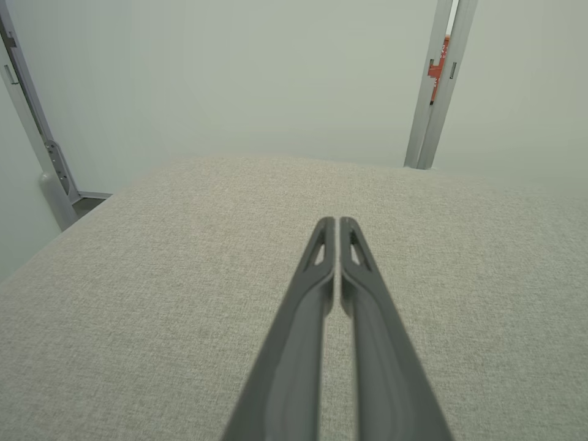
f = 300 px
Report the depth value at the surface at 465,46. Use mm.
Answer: 592
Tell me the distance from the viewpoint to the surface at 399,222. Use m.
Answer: 0.316
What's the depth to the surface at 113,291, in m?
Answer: 0.255
